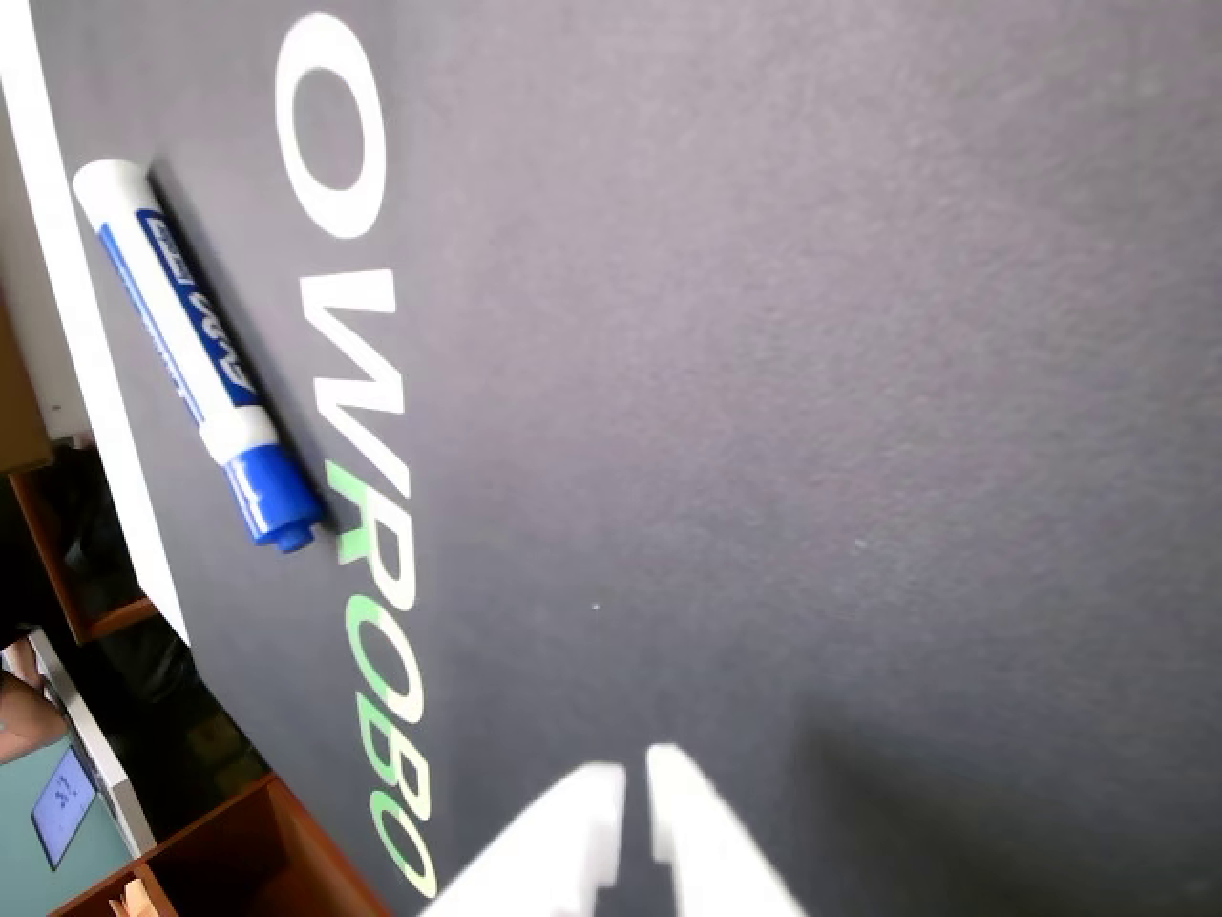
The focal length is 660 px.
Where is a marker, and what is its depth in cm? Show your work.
Pixel: (277, 505)
Endpoints: (100, 160), (299, 547)
Size in the image = √((299 − 100)² + (547 − 160)²) = 435 px
True size ≈ 11.9 cm
Distance from the camera = focal length × true size ÷ size in the image = 660 × 11.9 ÷ 435 = 18.1 cm
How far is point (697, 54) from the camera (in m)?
0.076
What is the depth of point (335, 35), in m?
0.118
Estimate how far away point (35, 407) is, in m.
0.589
